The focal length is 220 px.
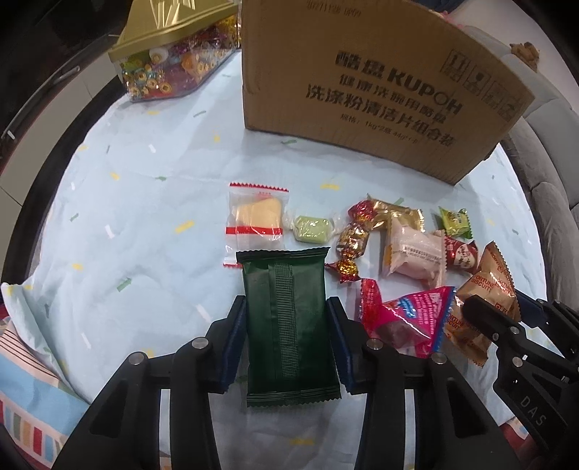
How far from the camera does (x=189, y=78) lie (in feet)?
0.662

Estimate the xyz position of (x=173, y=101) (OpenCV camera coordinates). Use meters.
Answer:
(-0.143, -0.182, 0.209)

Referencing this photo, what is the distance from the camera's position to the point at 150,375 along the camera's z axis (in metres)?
0.060

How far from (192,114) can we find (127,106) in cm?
12.9

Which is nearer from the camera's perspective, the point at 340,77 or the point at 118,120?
the point at 340,77

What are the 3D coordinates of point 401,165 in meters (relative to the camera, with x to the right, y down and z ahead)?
(0.114, -0.080, 0.190)

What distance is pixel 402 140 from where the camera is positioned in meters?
0.161

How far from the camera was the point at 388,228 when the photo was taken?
0.146 metres

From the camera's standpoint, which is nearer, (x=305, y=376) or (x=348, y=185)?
(x=305, y=376)

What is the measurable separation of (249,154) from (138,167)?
0.111 metres

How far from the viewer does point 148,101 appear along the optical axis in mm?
209

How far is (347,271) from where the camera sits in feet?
0.462

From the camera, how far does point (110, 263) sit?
136 mm

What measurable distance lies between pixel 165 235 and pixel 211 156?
0.080 metres

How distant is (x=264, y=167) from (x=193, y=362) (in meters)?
0.153

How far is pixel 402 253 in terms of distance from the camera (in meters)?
0.133

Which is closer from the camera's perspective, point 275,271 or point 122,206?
point 275,271

